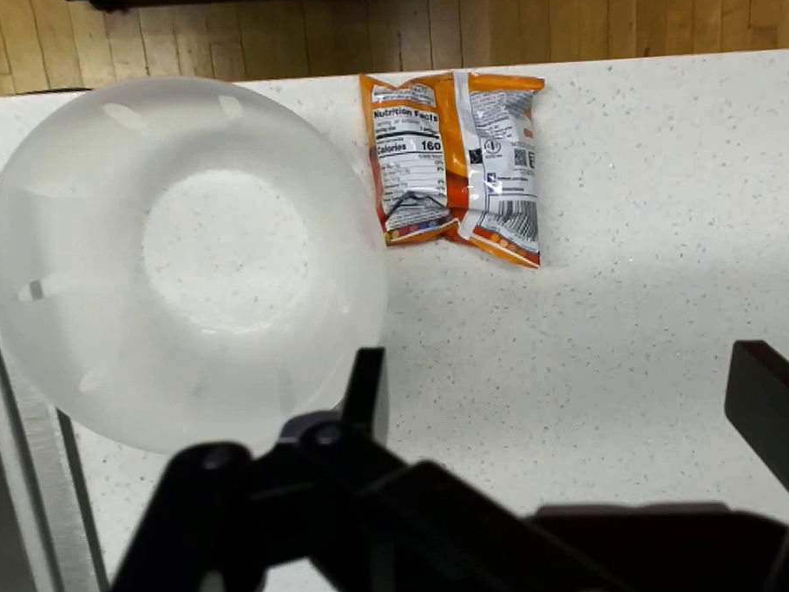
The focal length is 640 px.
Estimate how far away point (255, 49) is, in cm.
115.2
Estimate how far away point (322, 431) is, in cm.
11.6
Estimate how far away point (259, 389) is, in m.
0.40
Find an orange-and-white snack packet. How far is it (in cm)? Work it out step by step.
Location: (450, 121)
Endpoints: (448, 237), (452, 72)
Size in the image = √((452 − 448)² + (237 − 72)²) = 165 px
Physical size ≈ 10.1 cm
Distance = focal length × physical size ÷ size in the image = 640 × 10.1 ÷ 165 = 39.2 cm
